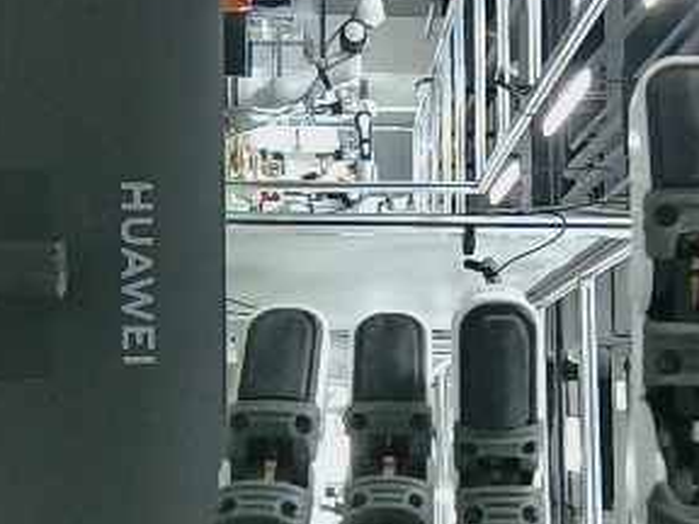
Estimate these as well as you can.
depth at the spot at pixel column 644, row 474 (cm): 16.9
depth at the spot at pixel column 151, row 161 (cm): 66.8
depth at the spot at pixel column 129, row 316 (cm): 66.1
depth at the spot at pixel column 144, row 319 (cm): 66.1
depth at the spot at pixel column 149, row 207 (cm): 66.6
